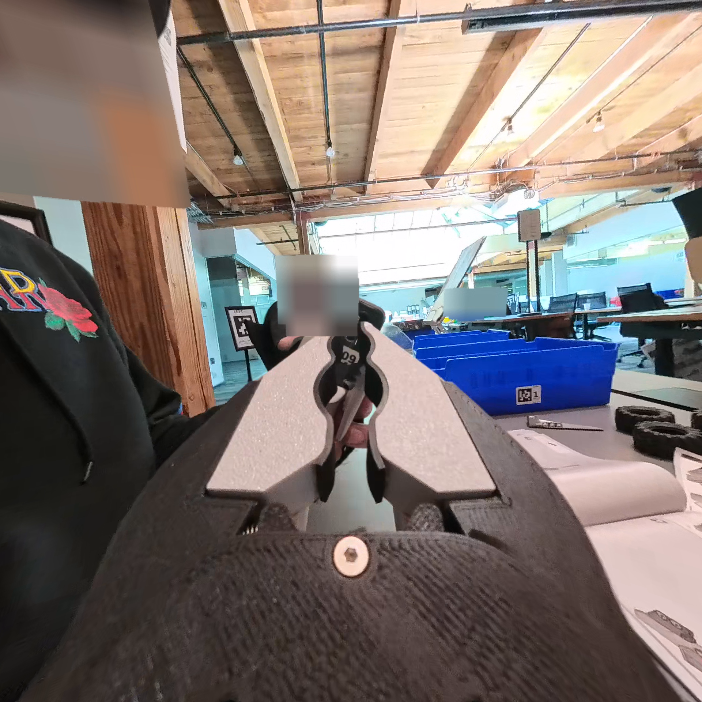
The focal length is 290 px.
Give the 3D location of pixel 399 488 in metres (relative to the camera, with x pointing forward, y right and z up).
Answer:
(0.069, 0.011, -0.032)

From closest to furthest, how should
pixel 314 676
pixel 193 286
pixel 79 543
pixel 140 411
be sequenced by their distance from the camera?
pixel 314 676, pixel 79 543, pixel 140 411, pixel 193 286

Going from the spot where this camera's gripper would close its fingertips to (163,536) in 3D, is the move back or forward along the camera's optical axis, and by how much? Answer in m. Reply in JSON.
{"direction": "back", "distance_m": 0.097}

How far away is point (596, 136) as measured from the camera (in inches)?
184.84

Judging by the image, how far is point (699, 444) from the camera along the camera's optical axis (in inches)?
11.76

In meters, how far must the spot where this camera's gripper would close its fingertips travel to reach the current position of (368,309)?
0.156

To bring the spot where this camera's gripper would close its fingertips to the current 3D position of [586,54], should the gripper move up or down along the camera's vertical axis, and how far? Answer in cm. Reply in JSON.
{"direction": "up", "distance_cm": 312.9}

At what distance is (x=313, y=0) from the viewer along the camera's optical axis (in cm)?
233.4

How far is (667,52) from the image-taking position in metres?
3.196

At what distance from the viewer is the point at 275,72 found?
293.2cm

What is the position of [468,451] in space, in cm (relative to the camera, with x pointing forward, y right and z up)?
(7.2, 2.9, -2.5)

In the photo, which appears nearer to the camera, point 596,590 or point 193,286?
point 596,590

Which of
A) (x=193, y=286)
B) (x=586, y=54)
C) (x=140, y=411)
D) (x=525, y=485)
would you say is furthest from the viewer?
(x=586, y=54)

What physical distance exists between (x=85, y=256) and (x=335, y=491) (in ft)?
11.528

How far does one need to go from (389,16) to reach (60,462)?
3643 millimetres

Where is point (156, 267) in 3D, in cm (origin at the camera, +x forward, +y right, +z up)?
(71.5, -47.3, 20.3)

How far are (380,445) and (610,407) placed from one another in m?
0.586

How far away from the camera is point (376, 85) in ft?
10.585

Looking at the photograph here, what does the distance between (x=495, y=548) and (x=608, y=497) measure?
26.5 centimetres

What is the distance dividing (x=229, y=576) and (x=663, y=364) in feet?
9.268

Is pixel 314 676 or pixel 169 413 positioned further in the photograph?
pixel 169 413

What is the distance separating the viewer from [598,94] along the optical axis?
3369 mm

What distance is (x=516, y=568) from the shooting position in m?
0.048

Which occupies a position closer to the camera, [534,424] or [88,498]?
[88,498]

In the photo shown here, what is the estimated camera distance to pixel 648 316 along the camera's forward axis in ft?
5.449

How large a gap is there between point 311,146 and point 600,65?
11.340ft

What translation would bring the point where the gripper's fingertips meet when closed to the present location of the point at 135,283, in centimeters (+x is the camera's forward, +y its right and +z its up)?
(56.5, -52.5, 15.1)
